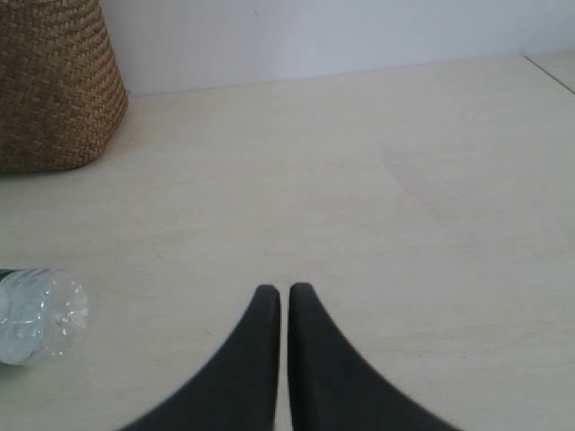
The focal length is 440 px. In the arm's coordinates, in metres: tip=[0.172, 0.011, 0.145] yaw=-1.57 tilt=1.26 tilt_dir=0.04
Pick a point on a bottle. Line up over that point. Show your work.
Bottle: pixel (40, 314)
Where the gripper would land: below the picture
Error right in the picture: about -0.170 m
Error up in the picture: about 0.106 m
Picture right, in the arm's axes = (cos(yaw), sin(yaw)) = (cos(-1.57), sin(-1.57)) = (0.001, -1.000)
Picture up, in the arm's axes = (-sin(yaw), cos(yaw)) = (1.000, 0.001)
Move = error right * picture right + error up * picture up = -0.170 * (0.001, -1.000) + 0.106 * (1.000, 0.001) = (0.106, 0.170) m
Goal = tip + move = (0.172, 0.011) + (0.106, 0.170) = (0.278, 0.181) m
Distance to move = sqrt(0.106^2 + 0.170^2) = 0.200 m
Lined up before moving (within 0.02 m)? 0.200 >= 0.02, so no
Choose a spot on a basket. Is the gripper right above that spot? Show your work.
Basket: pixel (53, 90)
Where the gripper would land: below the picture
Error right in the picture: about -0.241 m
Error up in the picture: about 0.348 m
Picture right, in the arm's axes = (cos(yaw), sin(yaw)) = (cos(-1.57), sin(-1.57)) = (0.001, -1.000)
Picture up, in the arm's axes = (-sin(yaw), cos(yaw)) = (1.000, 0.001)
Move = error right * picture right + error up * picture up = -0.241 * (0.001, -1.000) + 0.348 * (1.000, 0.001) = (0.348, 0.241) m
Goal = tip + move = (0.172, 0.011) + (0.348, 0.241) = (0.520, 0.252) m
Distance to move = sqrt(0.348^2 + 0.241^2) = 0.423 m
Lined up (within 0.02 m)? 0.423 >= 0.02, so no
